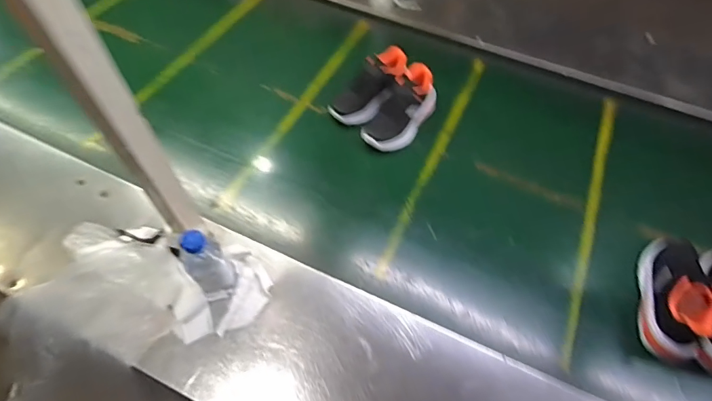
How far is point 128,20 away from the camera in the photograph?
135.8cm

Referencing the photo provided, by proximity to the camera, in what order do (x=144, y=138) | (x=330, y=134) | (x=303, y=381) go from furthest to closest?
(x=330, y=134) → (x=303, y=381) → (x=144, y=138)

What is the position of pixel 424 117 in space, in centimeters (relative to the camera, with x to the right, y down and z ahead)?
(15.9, -19.5, 96.1)

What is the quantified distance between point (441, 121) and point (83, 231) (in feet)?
2.532

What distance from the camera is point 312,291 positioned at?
0.707m

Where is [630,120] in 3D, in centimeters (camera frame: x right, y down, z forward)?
(73.4, -21.4, 109.0)

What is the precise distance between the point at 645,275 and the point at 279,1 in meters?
1.171

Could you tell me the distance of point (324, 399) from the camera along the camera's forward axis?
63.1cm

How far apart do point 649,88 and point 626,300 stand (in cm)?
75.5

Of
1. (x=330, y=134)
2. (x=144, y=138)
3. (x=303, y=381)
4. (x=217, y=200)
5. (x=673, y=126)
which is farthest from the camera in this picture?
(x=673, y=126)

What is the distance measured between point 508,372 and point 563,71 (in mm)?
820

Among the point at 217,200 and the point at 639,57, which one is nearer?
the point at 217,200

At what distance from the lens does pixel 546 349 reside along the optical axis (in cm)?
100.6

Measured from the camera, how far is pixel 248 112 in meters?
1.013

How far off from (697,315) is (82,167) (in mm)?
1129

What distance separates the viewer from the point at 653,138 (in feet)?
3.477

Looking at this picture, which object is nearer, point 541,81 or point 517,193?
point 517,193

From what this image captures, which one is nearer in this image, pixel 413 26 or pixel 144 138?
pixel 144 138

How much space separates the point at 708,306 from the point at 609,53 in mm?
816

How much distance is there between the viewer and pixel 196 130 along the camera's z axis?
958mm

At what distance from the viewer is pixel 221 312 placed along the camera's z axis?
686 millimetres

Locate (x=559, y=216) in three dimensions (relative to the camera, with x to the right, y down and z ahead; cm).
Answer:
(41.4, 3.2, 83.0)

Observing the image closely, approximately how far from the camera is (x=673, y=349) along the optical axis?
0.660 metres
